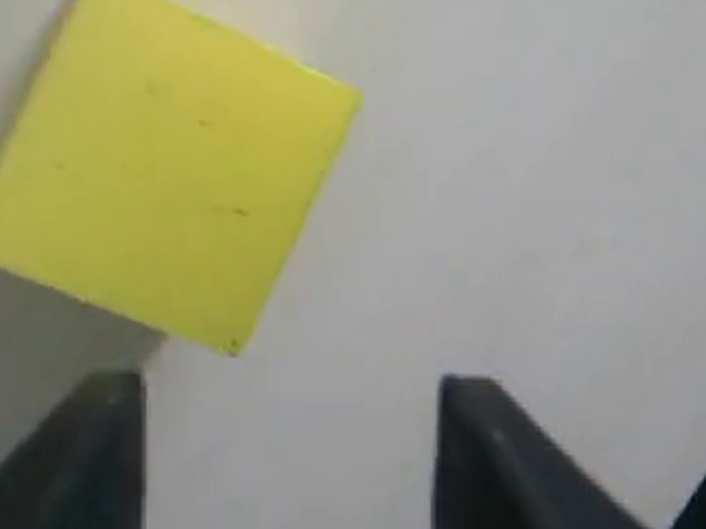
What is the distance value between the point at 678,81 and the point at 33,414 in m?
0.194

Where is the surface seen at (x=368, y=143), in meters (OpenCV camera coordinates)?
(0.004, -0.032, 0.280)

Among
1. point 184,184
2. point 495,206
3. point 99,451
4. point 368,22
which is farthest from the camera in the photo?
point 495,206

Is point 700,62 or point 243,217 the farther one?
point 700,62

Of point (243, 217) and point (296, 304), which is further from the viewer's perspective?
point (296, 304)

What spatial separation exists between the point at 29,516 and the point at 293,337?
201mm

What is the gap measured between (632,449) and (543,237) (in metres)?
0.070

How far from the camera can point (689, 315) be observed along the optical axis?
31.7 centimetres

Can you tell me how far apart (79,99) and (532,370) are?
0.525 feet

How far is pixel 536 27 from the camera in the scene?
0.940ft

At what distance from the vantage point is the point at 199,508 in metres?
0.290

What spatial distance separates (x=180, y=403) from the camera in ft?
0.924

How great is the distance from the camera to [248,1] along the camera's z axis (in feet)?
0.866

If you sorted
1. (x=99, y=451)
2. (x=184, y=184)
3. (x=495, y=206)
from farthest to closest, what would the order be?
(x=495, y=206), (x=184, y=184), (x=99, y=451)

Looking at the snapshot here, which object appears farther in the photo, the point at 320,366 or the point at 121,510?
the point at 320,366

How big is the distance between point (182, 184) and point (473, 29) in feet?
0.356

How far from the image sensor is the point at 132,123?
203 mm

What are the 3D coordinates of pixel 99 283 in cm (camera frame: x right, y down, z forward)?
(-4.9, 0.4, 20.8)

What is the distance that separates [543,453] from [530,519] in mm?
13

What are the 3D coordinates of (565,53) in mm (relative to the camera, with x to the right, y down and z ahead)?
(57, -57, 290)

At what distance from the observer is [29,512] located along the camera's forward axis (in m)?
0.086

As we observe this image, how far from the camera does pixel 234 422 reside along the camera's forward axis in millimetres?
287

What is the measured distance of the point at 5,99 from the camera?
253mm
